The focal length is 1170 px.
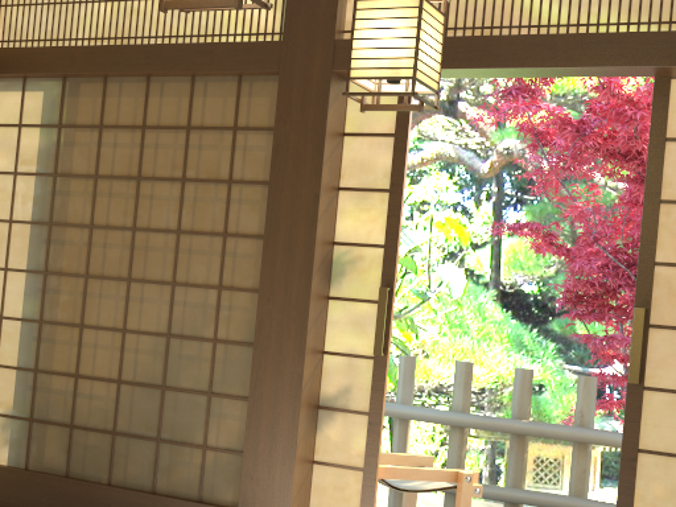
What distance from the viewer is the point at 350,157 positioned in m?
5.36

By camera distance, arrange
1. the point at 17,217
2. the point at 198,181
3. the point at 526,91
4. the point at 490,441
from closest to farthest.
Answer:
the point at 198,181 < the point at 17,217 < the point at 526,91 < the point at 490,441

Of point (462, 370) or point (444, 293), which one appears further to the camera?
point (444, 293)

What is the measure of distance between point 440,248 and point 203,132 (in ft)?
19.3

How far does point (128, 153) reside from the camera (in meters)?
5.72

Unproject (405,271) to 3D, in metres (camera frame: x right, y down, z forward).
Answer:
(0.64, 0.17, 11.20)

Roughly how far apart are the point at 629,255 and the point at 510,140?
3.49 m

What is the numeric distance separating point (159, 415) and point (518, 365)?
6.06 m

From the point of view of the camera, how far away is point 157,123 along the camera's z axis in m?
5.66

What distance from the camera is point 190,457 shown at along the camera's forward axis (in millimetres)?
5432

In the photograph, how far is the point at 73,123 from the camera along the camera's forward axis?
19.3ft

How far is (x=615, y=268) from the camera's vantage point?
7823 millimetres

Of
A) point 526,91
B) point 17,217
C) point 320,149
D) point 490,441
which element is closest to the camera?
point 320,149

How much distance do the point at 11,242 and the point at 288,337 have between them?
1720 millimetres

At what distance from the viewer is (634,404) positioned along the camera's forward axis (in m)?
4.76

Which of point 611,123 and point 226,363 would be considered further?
point 611,123

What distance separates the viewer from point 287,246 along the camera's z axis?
5.22 metres

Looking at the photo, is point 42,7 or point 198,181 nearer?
point 198,181

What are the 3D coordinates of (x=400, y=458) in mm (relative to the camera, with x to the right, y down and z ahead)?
(336, 1109, 6329)

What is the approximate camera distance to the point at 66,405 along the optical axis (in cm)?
574

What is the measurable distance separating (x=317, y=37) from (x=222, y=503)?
216 centimetres

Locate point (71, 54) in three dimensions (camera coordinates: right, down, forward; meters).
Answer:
(-1.33, -0.99, 5.79)

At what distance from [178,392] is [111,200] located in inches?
40.3
